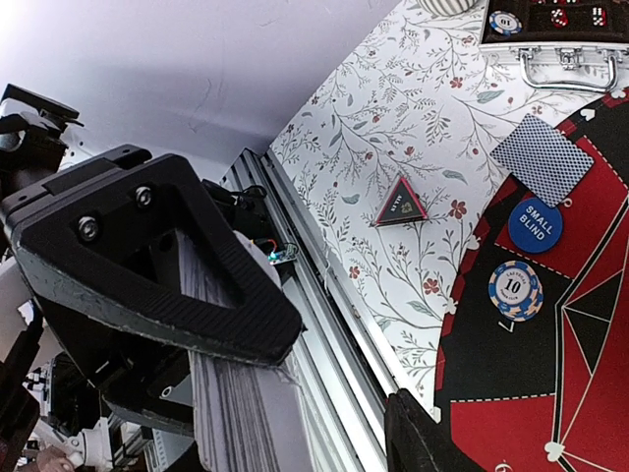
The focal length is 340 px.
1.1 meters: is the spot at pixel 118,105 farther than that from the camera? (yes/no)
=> No.
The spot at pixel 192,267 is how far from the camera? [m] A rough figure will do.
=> 0.09 meters.
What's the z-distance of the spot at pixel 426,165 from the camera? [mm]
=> 341 millimeters.
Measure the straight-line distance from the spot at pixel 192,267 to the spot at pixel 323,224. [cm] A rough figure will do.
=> 32 centimeters.
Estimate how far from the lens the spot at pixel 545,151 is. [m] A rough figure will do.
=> 0.25 meters.
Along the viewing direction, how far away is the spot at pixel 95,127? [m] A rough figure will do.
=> 0.48 meters.
